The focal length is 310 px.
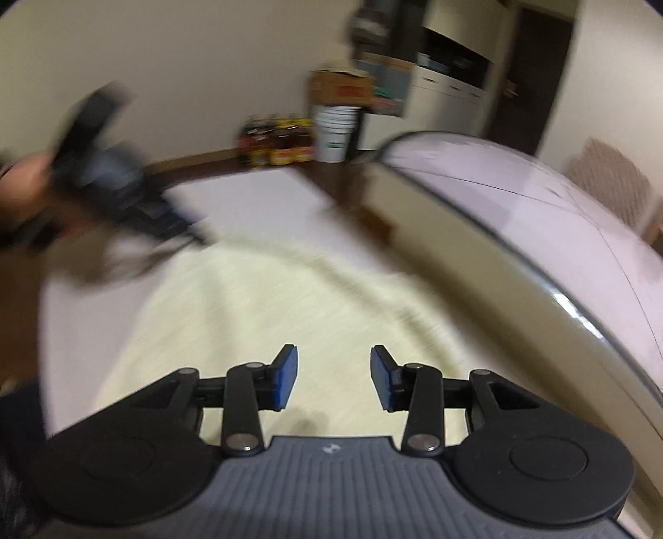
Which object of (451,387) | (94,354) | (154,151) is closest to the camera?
(451,387)

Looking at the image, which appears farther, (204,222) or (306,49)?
(306,49)

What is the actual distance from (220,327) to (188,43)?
1960 millimetres

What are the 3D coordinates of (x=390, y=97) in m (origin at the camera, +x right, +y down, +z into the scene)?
(0.442, -1.449, 2.092)

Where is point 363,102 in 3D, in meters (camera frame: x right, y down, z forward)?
(0.213, -1.298, 1.968)

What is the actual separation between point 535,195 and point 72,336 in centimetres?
62.4

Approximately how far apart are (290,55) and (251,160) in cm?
81.7

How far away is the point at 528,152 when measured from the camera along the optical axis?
241.7 centimetres

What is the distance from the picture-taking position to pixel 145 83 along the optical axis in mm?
1308

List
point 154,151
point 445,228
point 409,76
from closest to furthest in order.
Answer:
point 445,228, point 154,151, point 409,76

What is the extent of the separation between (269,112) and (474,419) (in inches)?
90.14

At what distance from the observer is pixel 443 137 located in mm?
538

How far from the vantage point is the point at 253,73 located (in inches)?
65.40

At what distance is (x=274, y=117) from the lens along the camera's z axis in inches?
75.14

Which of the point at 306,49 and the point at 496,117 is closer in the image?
the point at 306,49

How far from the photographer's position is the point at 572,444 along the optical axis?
4.4 centimetres

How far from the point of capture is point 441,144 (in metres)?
0.48

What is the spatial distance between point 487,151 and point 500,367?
0.49m

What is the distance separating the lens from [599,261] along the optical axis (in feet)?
0.97

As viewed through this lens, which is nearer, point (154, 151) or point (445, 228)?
point (445, 228)

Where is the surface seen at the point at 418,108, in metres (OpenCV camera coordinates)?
(0.700, -1.442, 2.218)

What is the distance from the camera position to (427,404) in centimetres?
7.2

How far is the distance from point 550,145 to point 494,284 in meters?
1.55
